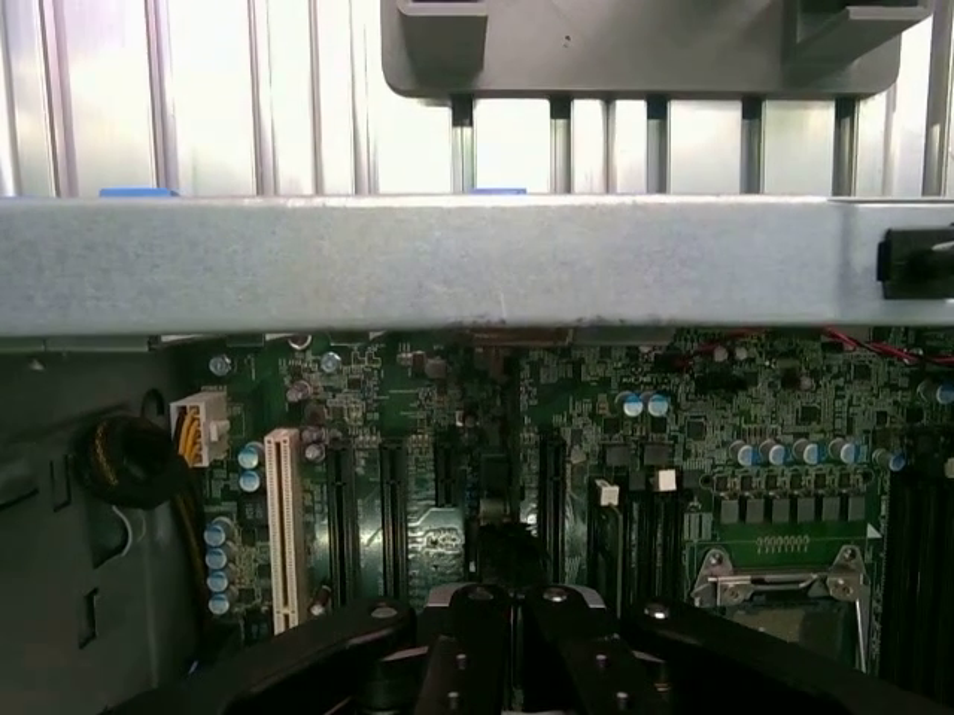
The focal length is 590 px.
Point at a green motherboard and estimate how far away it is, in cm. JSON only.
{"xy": [707, 468], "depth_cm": 23.2}
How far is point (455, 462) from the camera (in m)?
0.226
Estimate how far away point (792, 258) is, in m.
0.074
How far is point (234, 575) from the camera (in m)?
0.227
